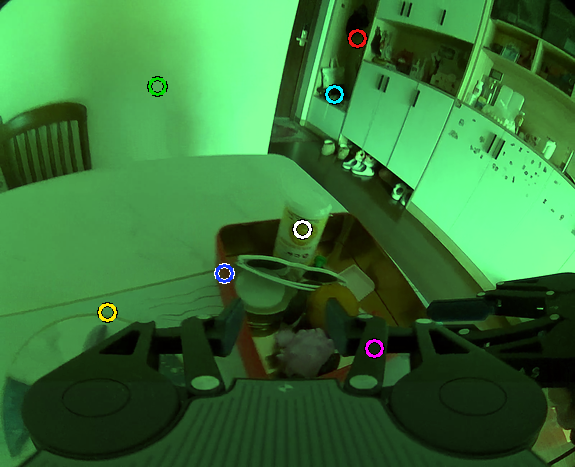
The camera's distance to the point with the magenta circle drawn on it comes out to 78 millimeters.
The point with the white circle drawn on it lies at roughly 261 millimeters from the camera.
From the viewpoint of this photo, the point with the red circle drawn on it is 2218 millimeters away.
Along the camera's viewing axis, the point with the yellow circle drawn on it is 242 millimeters out.
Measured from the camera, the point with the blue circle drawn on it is 252 millimeters away.
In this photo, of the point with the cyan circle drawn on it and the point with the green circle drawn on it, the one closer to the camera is the point with the green circle drawn on it.
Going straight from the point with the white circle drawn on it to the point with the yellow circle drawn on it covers 230 millimeters.
